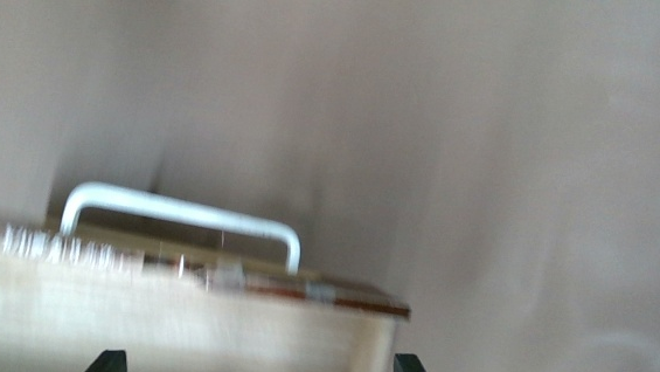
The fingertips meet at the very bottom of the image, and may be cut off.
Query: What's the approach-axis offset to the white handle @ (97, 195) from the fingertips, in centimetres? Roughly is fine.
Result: 26cm forward.
